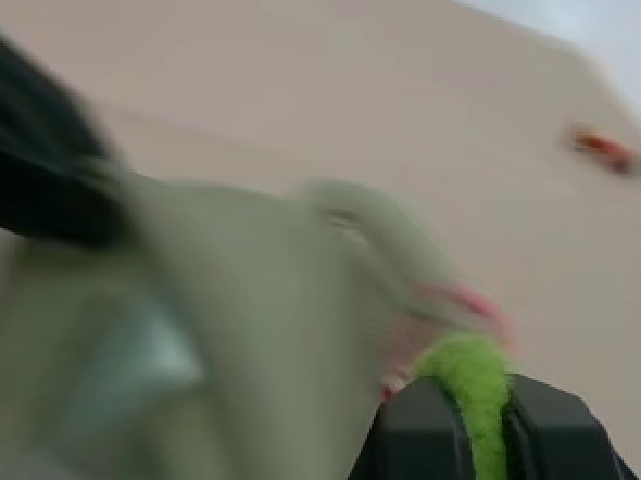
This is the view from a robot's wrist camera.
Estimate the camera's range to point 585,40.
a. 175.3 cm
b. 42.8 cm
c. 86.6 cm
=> c
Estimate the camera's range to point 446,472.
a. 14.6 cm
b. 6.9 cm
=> b
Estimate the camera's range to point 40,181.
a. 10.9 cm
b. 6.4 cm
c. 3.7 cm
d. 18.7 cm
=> d
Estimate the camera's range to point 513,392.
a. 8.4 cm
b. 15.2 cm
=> a
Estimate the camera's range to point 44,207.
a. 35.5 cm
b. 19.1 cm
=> b
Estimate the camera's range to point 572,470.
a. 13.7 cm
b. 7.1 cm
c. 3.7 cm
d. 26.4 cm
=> b
